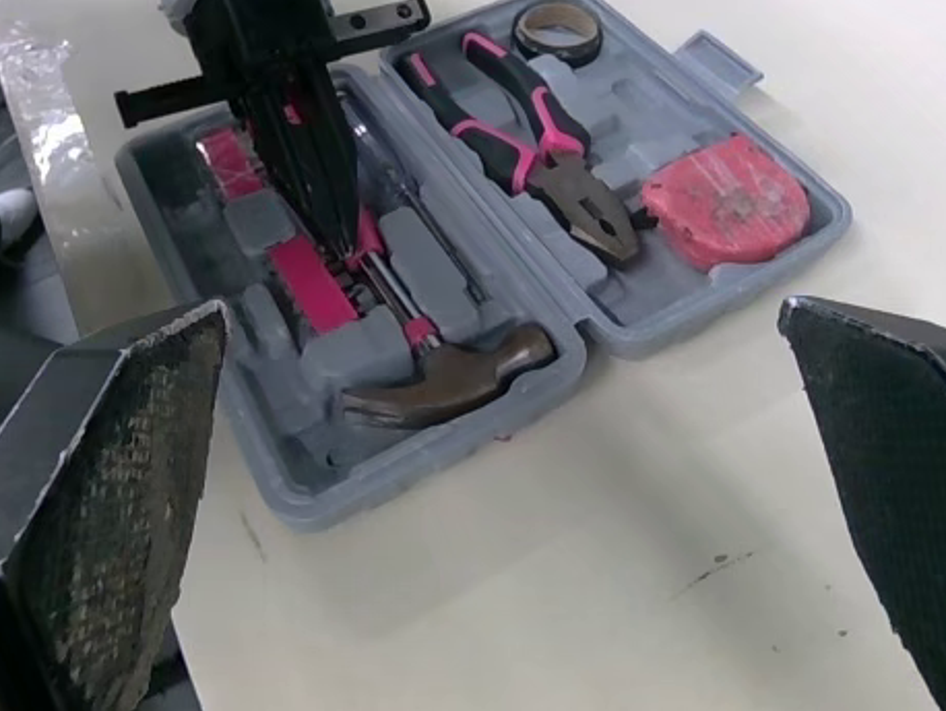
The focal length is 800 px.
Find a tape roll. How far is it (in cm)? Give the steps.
Position in the image: (562, 29)
Endpoints: (514, 22), (601, 41)
Size in the image = √((601 - 514)² + (41 - 22)²) = 89 px
Actual size ≈ 4.3 cm
Distance = focal length · actual size / size in the image = 800 · 4.3 / 89 = 38.7 cm
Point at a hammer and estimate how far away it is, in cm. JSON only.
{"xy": [457, 381], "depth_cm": 26.8}
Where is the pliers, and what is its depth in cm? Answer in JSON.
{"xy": [548, 172], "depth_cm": 32.8}
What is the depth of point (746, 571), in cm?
24.3
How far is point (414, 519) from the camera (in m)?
0.260
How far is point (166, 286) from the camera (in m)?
0.320
